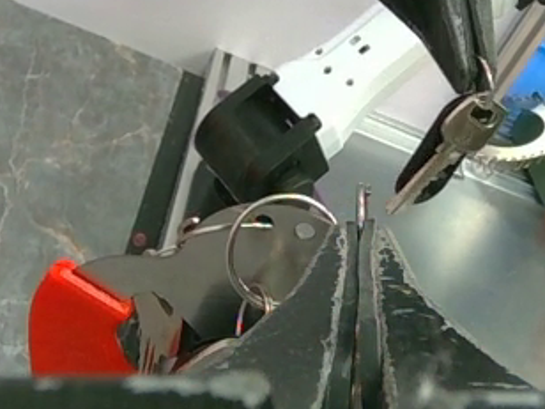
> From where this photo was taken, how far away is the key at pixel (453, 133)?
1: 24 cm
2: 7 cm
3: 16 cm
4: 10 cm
1
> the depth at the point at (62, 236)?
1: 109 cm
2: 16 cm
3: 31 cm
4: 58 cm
4
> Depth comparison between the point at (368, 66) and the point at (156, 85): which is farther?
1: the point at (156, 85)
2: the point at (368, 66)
1
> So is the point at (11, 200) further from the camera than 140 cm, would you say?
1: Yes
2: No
2
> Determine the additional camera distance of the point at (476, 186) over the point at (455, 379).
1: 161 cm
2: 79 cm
2
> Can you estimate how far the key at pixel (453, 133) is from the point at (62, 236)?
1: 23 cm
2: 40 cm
2
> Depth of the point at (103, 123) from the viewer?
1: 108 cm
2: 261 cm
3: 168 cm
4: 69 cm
4
